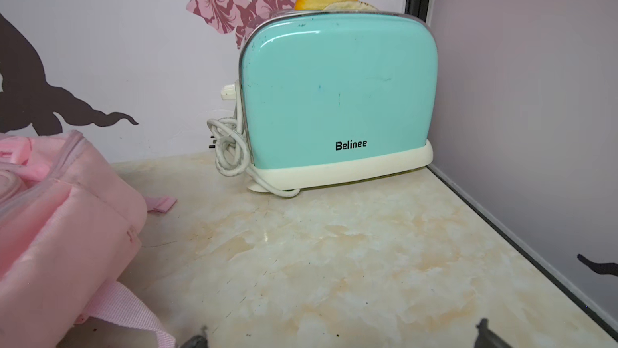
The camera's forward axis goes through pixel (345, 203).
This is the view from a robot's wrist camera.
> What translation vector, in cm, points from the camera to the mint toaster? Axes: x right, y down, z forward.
-0.7, -11.9, 31.7
